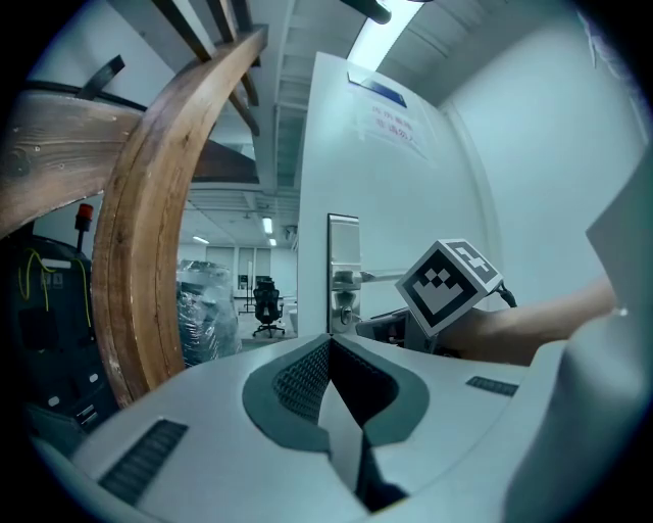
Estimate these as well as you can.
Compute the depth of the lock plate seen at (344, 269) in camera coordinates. 30.0 centimeters
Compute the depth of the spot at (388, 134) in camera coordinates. 38.3 centimeters
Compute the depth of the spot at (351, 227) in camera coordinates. 31.4 centimeters
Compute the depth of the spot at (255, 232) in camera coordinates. 310.7 centimeters
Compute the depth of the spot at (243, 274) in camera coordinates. 334.1 centimeters
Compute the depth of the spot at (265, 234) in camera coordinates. 320.1 centimeters
